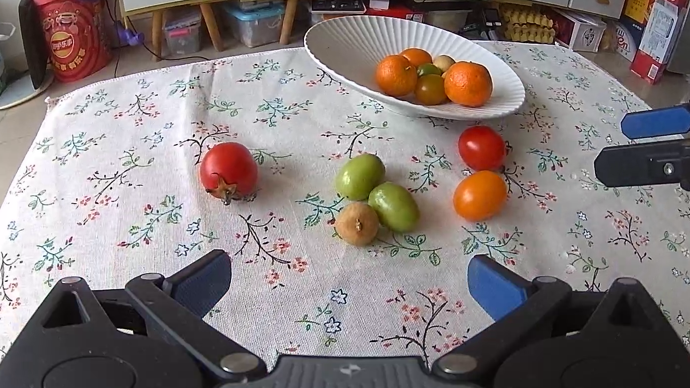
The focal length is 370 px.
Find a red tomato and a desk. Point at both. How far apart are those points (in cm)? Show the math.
Red tomato: at (228, 169), depth: about 22.2 cm
Desk: at (113, 228), depth: about 21.1 cm
Gap across the image: about 9.3 cm
Depth gap = 22.2 - 21.1 = 1.1 cm
Straight-line distance = sqrt(gap across the image^2 + depth gap^2) = sqrt(9.3^2 + 1.1^2) = 9.4 cm
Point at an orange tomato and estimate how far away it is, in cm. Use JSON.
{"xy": [479, 194], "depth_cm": 22.2}
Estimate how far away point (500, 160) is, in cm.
26.0
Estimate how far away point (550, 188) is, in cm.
27.0
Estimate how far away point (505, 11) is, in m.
1.34
